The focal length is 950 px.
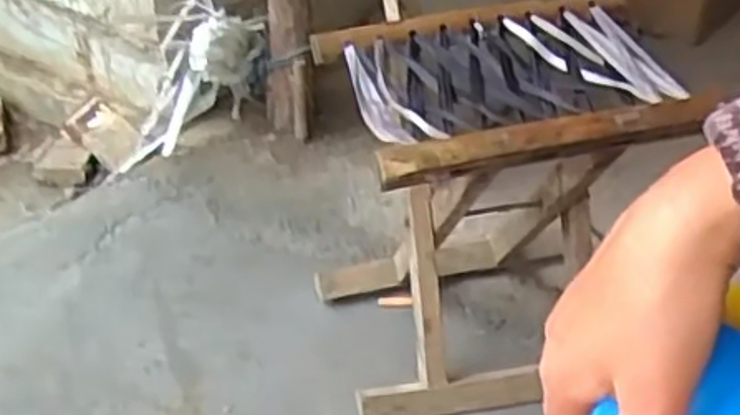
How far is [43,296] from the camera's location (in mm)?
928

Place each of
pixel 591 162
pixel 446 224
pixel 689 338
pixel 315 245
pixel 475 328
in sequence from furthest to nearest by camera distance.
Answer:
pixel 315 245 → pixel 475 328 → pixel 446 224 → pixel 591 162 → pixel 689 338

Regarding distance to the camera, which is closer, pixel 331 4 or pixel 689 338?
pixel 689 338

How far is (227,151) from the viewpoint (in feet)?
3.67

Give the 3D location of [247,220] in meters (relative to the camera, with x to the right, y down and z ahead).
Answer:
(-0.131, 0.015, 1.028)

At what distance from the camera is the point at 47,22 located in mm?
1225

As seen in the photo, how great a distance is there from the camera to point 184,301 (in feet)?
3.01

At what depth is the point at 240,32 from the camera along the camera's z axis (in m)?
1.07

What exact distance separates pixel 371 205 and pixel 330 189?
7.3cm

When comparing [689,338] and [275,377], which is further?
[275,377]

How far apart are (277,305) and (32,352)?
0.23m

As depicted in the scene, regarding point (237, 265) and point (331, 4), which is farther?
point (331, 4)

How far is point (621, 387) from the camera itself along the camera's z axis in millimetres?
336

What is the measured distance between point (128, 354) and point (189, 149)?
1.082ft

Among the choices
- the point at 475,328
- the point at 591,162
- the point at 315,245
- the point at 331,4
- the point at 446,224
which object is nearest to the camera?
the point at 591,162

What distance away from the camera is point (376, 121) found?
736 mm

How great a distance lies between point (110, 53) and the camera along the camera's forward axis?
3.935 ft

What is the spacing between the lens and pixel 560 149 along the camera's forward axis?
0.67 m

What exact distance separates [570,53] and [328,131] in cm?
46.2

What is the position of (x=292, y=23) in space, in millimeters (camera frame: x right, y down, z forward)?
(-86, -204, 1065)

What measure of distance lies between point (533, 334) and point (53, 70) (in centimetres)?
74.8

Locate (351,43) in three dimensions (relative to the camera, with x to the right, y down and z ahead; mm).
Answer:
(-14, -131, 766)

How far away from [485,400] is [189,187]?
17.02 inches
